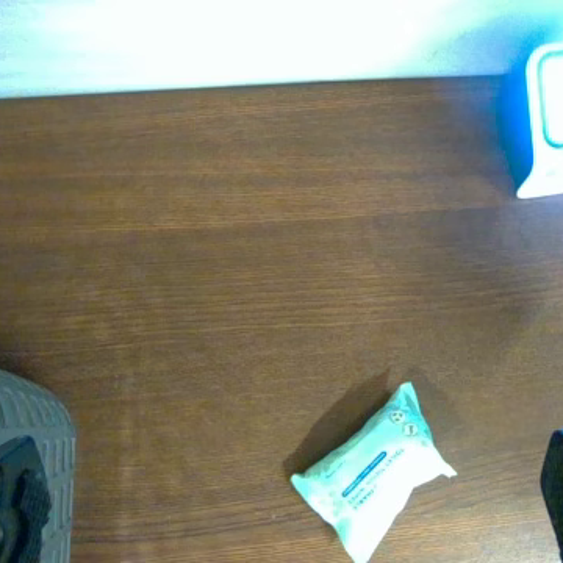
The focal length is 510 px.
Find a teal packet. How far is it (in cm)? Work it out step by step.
Position in the image: (355, 487)
Endpoints: (327, 520), (430, 433)
Apparent size = √((430 - 327)² + (520 - 433)²) = 135 px
Physical size ≈ 11.1 cm
Distance = focal length × physical size / apparent size = 510 × 11.1 / 135 = 41.9 cm
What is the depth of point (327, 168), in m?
0.506
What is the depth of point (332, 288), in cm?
48.0
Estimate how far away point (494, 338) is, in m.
0.480
